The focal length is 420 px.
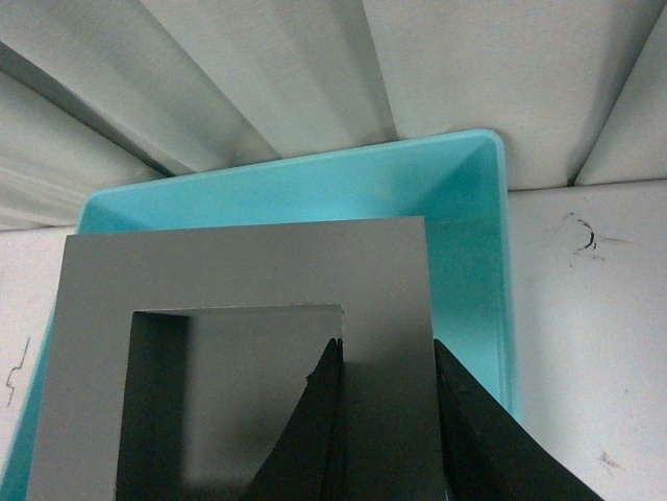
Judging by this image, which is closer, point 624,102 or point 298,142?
point 624,102

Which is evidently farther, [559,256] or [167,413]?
[559,256]

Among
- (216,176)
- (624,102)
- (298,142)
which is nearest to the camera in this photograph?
(624,102)

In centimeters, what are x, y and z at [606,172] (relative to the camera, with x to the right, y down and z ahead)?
(18.1, -5.5, 27.4)

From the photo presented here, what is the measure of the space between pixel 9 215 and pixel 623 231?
0.59 m

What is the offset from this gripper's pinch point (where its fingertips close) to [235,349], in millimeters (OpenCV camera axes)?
(-34, 2, 7)

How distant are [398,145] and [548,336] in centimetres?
16.2

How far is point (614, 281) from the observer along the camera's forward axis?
0.27 meters

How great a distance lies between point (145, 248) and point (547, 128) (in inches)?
8.82

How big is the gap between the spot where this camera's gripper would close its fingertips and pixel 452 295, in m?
0.21

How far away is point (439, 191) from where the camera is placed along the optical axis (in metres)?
0.28

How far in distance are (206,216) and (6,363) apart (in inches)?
12.88

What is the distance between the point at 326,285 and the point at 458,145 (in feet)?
0.56

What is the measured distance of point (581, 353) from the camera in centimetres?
26.5

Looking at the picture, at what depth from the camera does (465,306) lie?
0.30 meters

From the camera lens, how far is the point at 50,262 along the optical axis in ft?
1.61

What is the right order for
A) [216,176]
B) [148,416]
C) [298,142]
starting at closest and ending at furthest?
[148,416] → [298,142] → [216,176]

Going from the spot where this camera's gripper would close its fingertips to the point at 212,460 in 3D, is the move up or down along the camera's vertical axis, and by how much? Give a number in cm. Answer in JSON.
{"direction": "down", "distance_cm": 2.8}

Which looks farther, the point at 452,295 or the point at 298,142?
the point at 452,295

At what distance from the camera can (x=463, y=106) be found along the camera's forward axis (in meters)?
0.22

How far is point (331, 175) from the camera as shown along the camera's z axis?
0.887 feet

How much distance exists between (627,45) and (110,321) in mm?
221

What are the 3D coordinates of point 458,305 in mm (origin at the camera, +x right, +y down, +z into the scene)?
(89, 36, 298)

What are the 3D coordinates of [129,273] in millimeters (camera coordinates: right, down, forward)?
(-49, 4, 98)

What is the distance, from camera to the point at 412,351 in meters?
0.09

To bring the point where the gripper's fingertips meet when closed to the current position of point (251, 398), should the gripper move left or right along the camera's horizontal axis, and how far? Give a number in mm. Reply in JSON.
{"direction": "left", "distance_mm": 29}

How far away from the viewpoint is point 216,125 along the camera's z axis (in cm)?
26.0
